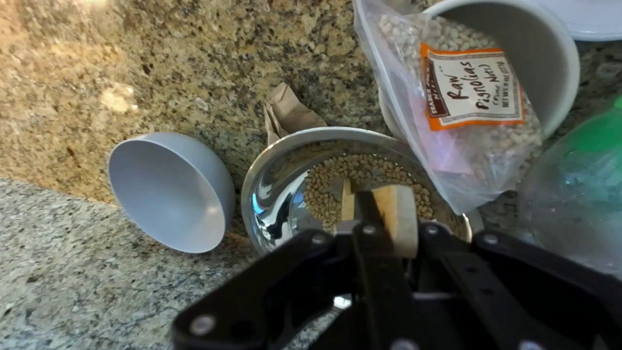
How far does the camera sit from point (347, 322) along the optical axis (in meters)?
0.09

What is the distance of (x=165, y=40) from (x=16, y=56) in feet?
0.90

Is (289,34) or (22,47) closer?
(289,34)

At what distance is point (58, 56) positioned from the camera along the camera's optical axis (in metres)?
0.47

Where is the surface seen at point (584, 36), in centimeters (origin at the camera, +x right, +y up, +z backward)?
(19.3, 10.0, -25.5)

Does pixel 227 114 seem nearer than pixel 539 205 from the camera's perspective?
No

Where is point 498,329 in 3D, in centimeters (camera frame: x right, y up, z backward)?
(3.8, -3.2, -7.4)

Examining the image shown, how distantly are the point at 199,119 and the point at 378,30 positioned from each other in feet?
0.93

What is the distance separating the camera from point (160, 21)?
38.5 cm

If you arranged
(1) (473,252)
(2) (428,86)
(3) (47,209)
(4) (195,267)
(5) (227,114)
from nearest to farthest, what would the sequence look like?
(1) (473,252) → (2) (428,86) → (5) (227,114) → (4) (195,267) → (3) (47,209)

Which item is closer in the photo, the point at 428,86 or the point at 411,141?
the point at 411,141

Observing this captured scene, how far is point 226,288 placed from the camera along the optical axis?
0.10 m

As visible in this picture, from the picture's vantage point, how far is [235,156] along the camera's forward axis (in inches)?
17.71

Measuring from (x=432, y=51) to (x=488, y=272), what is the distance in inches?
6.75

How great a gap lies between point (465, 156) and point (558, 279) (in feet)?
0.40

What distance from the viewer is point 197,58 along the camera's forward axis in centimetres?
39.2

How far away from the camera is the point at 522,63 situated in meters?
0.25

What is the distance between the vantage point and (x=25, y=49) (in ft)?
1.60

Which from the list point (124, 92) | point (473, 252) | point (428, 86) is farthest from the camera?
point (124, 92)

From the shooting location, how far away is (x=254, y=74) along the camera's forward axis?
1.240 ft

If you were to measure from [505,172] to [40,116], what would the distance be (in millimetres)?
640

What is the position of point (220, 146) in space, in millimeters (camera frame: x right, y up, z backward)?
(-118, 37, -451)

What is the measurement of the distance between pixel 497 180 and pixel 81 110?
0.54 metres
